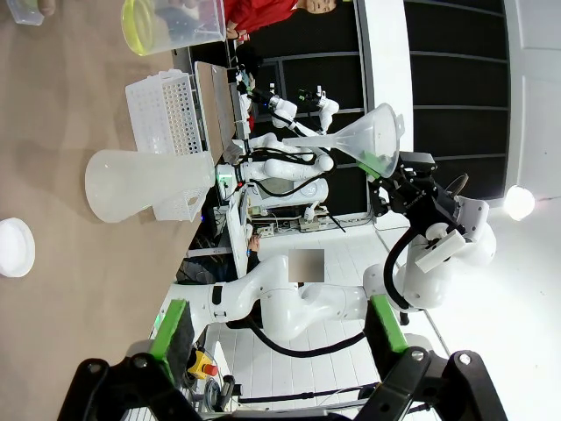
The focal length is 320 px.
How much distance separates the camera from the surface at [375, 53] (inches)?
145.3 in
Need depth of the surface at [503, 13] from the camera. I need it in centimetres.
349.8 cm
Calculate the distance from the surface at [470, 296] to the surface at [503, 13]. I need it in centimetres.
455.3 cm
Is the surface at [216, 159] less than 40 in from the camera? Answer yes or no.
no
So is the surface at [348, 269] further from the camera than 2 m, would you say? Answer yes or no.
yes
